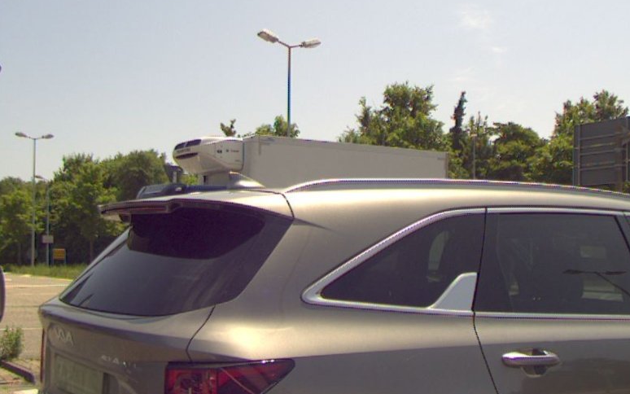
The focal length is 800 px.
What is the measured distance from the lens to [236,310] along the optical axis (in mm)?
2235

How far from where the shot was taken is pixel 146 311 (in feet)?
6.94

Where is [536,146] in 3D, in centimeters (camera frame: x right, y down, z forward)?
(1340, -293, 4944)

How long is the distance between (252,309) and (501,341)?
0.89 m

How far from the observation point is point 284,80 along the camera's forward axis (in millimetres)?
24650

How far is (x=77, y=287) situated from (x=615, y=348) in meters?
1.90

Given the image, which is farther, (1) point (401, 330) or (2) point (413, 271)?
(2) point (413, 271)

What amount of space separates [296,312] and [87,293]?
1.96ft

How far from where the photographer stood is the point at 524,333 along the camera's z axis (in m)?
2.70

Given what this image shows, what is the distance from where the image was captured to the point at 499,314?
2.82m

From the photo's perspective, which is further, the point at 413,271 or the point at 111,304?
the point at 413,271

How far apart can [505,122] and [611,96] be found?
879cm

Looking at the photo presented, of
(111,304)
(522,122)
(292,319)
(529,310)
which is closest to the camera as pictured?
(111,304)

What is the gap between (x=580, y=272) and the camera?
308 centimetres

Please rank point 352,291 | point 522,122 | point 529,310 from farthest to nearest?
point 522,122 > point 529,310 > point 352,291

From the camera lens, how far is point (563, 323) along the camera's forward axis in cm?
285

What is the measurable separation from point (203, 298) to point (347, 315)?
0.48 metres

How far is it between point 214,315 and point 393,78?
2385 inches

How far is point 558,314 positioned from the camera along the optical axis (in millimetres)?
2848

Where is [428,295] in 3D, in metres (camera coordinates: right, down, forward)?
(0.57, 0.49, 4.07)

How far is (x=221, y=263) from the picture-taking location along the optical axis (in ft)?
7.53

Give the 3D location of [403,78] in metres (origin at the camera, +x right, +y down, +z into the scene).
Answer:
(6.69, -8.60, 61.97)

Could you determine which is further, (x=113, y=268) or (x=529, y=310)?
(x=529, y=310)
